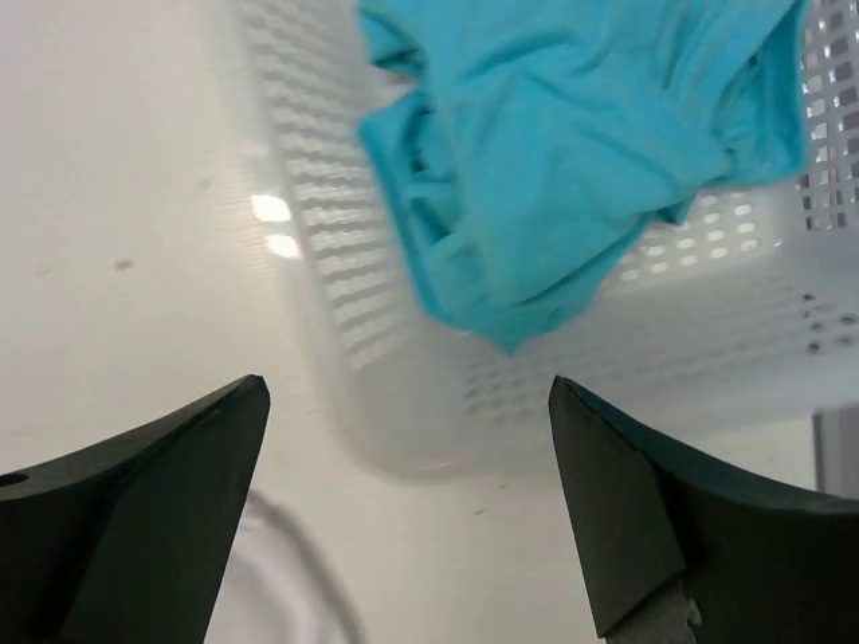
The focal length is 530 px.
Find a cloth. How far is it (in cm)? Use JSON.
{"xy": [561, 124], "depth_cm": 19.9}
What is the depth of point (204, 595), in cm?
10.9
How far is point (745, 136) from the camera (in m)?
0.243
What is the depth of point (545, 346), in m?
0.283
